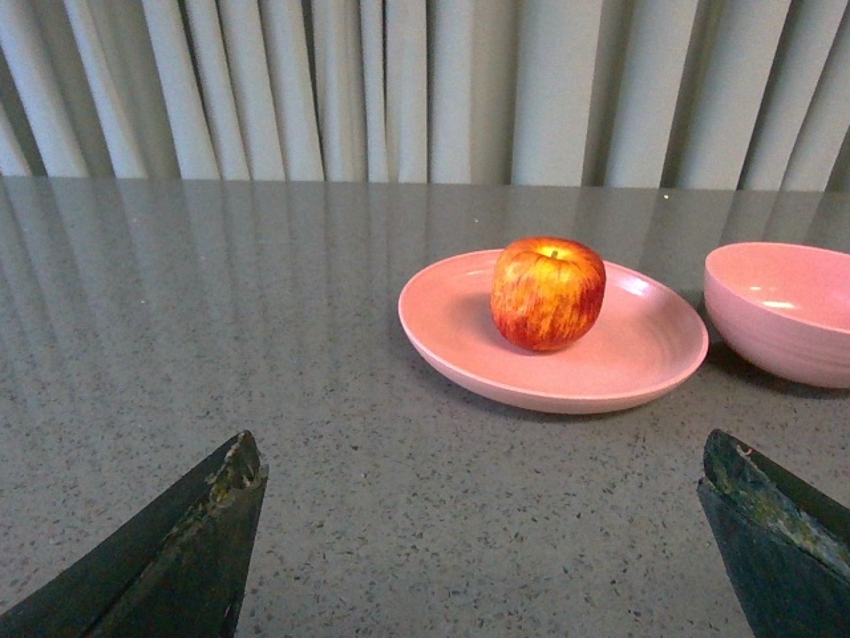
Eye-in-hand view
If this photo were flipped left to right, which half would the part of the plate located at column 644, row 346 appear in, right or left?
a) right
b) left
b
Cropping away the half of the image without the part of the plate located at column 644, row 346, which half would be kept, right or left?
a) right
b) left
a
